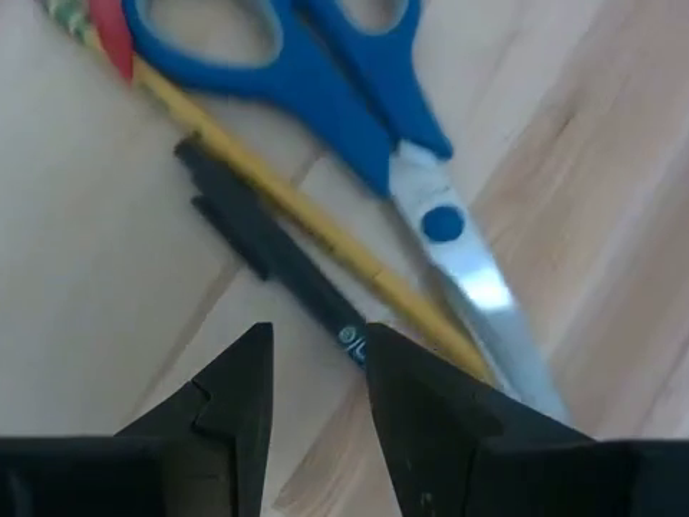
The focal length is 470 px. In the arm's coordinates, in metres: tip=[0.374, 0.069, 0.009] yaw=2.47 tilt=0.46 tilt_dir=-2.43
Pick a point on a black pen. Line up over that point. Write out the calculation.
Black pen: pixel (273, 259)
Where the gripper would land: (308, 336)
Error right in the image ≈ -0.010 m
Error up in the image ≈ 0.021 m
Image right, in the arm's axes = (cos(yaw), sin(yaw)) = (cos(2.47), sin(2.47)) = (-0.783, 0.622)
Image up, in the arm's axes = (-sin(yaw), cos(yaw)) = (-0.622, -0.783)
Move = error right × image right + error up × image up = -0.010 × (-0.783, 0.622) + 0.021 × (-0.622, -0.783) = (-0.005, -0.023) m
Goal = tip + move = (0.374, 0.069) + (-0.005, -0.023) = (0.369, 0.046) m
Length of the move = √((-0.005)² + (-0.023)²) = 0.024 m
Lined up before the move (within 0.02 m)? 0.024 ≥ 0.02, so no
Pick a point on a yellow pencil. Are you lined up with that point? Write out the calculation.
Yellow pencil: pixel (293, 211)
Where the gripper would land: (308, 336)
Error right in the image ≈ -0.005 m
Error up in the image ≈ 0.033 m
Image right, in the arm's axes = (cos(yaw), sin(yaw)) = (cos(2.47), sin(2.47)) = (-0.783, 0.622)
Image up, in the arm's axes = (-sin(yaw), cos(yaw)) = (-0.622, -0.783)
Move = error right × image right + error up × image up = -0.005 × (-0.783, 0.622) + 0.033 × (-0.622, -0.783) = (-0.017, -0.029) m
Goal = tip + move = (0.374, 0.069) + (-0.017, -0.029) = (0.357, 0.040) m
Length of the move = √((-0.017)² + (-0.029)²) = 0.034 m
Lined up (within 0.02 m)? 0.034 ≥ 0.02, so no
